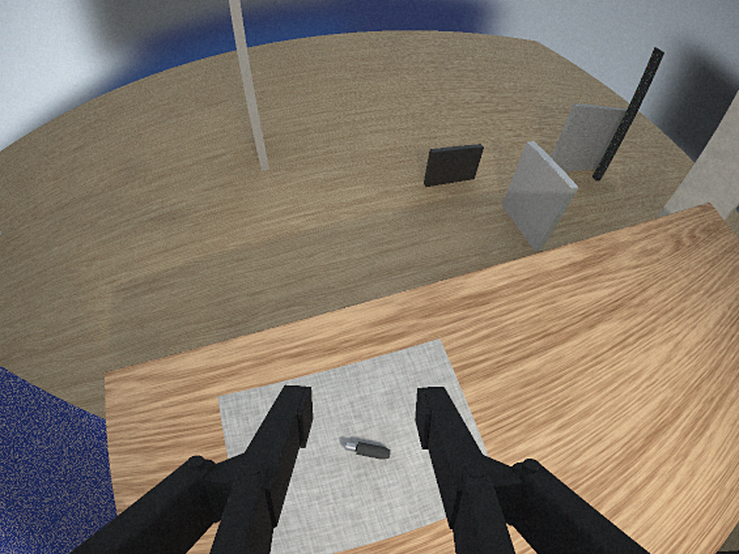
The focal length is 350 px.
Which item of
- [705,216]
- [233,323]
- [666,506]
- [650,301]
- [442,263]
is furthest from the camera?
[442,263]

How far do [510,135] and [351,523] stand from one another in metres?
2.65

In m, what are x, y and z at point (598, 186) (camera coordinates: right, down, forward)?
(1.641, -0.669, 2.058)

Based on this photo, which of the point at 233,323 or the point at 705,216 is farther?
the point at 233,323

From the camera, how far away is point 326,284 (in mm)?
1505

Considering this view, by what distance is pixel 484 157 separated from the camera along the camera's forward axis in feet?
6.93

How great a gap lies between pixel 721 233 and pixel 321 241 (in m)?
1.61

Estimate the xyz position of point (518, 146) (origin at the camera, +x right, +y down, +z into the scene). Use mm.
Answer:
(1075, -949, 2230)

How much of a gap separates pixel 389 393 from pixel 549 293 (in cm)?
29.4

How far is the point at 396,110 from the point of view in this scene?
2.42m

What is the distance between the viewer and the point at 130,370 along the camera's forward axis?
390 millimetres

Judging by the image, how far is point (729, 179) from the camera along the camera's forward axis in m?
0.84

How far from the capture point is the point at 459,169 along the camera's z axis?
1852 mm

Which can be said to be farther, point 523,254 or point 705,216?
point 523,254

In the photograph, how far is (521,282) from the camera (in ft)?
1.62

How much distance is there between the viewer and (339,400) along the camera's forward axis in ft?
1.27

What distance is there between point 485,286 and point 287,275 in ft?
3.84
